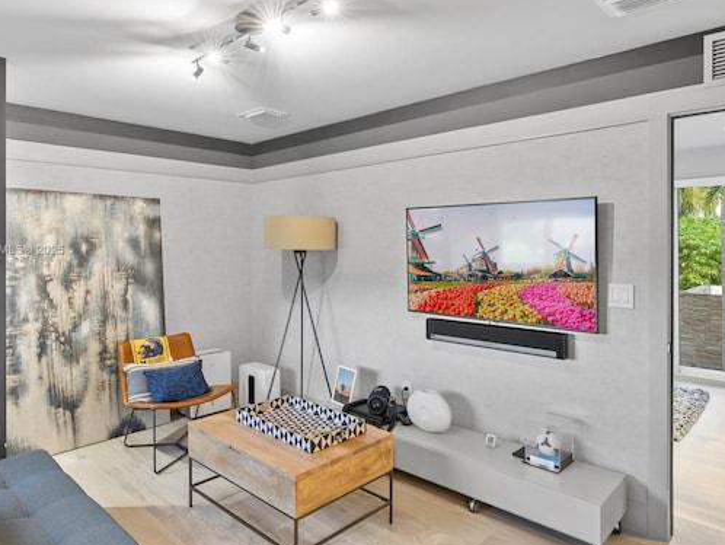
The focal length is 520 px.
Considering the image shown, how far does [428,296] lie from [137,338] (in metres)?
2.38

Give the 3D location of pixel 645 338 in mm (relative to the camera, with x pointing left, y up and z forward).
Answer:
(-1458, -339, 2751)

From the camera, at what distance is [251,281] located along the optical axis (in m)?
5.07

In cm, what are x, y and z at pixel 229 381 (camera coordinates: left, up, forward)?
(119, -96, 463)

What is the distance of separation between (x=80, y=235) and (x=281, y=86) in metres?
1.93

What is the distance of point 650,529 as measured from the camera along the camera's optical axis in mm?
2790

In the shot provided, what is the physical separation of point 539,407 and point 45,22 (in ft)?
10.7

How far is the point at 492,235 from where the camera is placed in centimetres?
327

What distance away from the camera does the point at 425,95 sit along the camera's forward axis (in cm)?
347

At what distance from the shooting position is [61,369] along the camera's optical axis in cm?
375

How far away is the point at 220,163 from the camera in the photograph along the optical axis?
15.6 ft

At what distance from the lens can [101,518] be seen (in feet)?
6.55

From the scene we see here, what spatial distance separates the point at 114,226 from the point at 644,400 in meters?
3.78

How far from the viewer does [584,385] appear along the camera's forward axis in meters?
2.97

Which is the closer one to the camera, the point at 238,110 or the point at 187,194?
the point at 238,110

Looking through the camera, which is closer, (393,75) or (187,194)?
(393,75)

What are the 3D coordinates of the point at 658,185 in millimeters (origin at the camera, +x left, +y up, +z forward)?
(-1492, 440, 2659)

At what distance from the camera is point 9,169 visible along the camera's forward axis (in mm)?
3475

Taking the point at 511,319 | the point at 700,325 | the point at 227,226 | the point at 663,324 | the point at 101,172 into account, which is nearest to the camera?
the point at 663,324

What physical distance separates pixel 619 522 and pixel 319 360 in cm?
245

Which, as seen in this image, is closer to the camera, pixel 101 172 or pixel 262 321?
pixel 101 172

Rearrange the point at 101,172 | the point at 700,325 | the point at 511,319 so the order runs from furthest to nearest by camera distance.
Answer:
the point at 700,325 > the point at 101,172 > the point at 511,319

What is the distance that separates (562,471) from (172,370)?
8.57 ft
